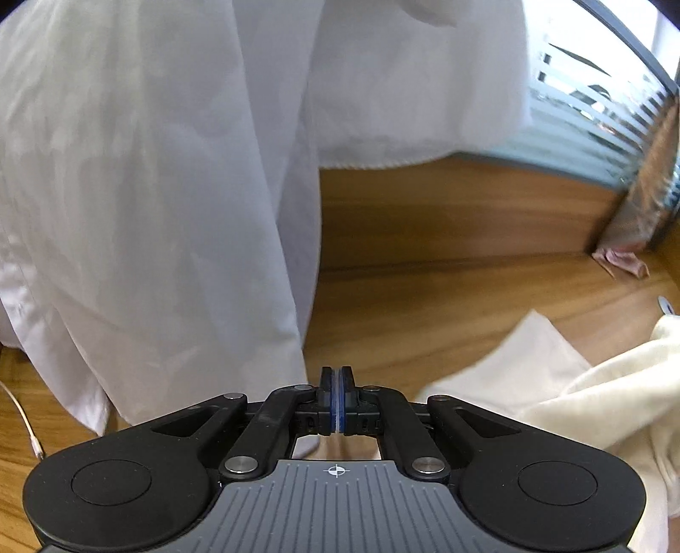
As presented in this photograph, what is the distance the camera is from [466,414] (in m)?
0.082

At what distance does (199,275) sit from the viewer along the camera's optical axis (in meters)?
0.131

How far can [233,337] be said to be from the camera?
6.14 inches

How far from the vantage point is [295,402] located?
0.305 feet

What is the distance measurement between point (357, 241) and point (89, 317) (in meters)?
0.238

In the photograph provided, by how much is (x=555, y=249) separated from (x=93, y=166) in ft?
1.661

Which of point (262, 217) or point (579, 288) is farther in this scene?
point (579, 288)

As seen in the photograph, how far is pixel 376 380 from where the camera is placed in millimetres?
251

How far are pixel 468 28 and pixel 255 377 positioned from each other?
25.8 cm

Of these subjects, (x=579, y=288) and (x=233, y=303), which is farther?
(x=579, y=288)

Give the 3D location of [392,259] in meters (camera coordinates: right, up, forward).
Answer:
(0.053, 0.030, 0.332)

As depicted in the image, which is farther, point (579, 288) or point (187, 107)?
point (579, 288)

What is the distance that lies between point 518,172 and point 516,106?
0.107m

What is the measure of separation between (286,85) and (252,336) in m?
0.125

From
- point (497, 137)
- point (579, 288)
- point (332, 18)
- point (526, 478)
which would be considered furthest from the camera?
point (579, 288)

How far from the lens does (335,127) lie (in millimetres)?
193

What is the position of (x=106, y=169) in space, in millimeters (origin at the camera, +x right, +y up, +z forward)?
(-93, 47, 94)

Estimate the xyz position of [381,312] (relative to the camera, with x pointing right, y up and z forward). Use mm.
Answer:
(37, -22, 298)

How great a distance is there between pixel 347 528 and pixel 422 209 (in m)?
0.287

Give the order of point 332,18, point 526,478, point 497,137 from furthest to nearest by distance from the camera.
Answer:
point 497,137 > point 332,18 > point 526,478

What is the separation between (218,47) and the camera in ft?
0.272

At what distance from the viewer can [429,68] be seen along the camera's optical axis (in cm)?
16.4

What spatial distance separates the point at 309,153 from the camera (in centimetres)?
18.2
